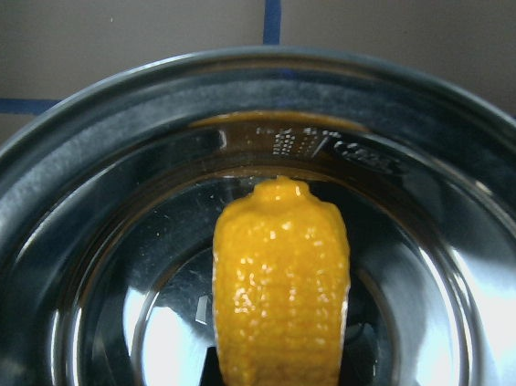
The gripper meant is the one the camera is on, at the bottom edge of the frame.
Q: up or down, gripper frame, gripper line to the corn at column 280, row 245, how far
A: up by 53 mm
